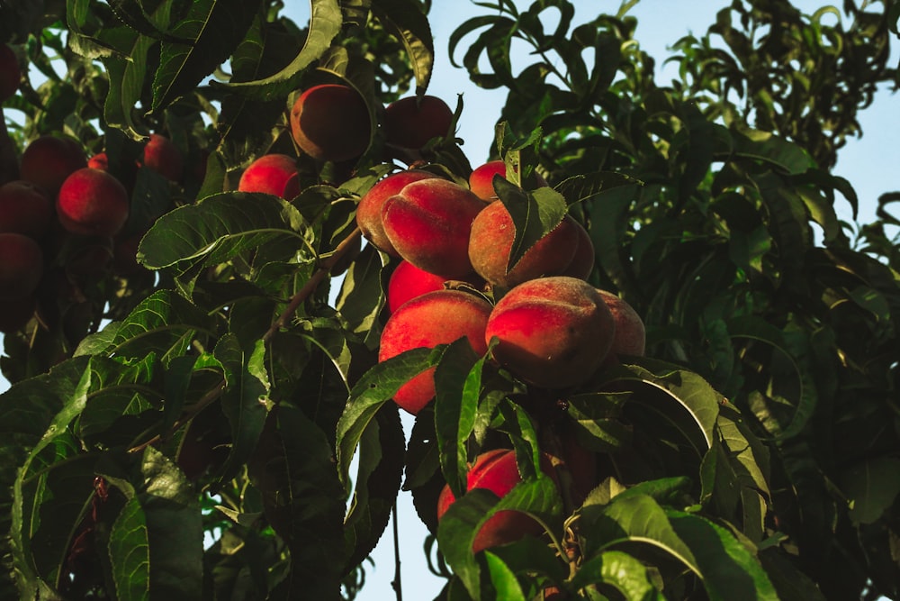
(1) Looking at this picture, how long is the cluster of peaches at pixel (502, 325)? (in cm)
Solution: 20.3 centimetres, roughly.
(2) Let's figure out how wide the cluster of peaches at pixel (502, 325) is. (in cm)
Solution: Around 13.3 centimetres, I'd say.
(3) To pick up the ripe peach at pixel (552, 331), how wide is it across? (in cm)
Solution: roughly 6.9 centimetres
